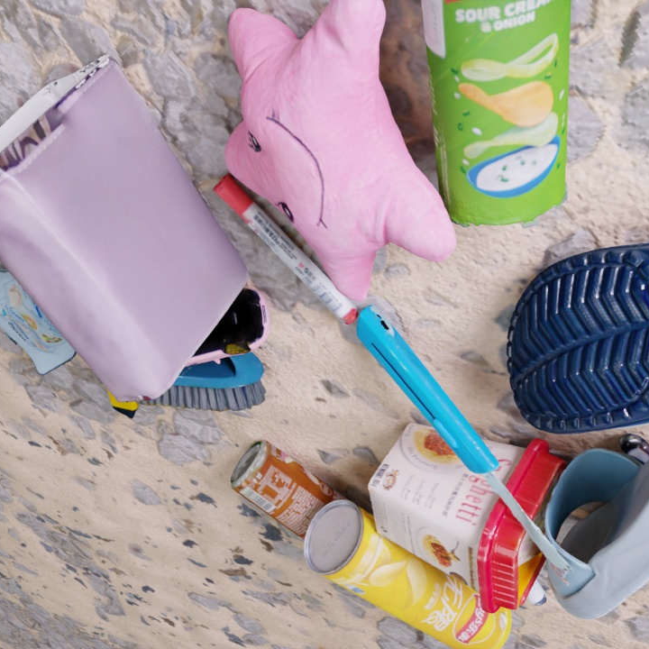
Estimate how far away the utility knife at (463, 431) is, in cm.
58.6
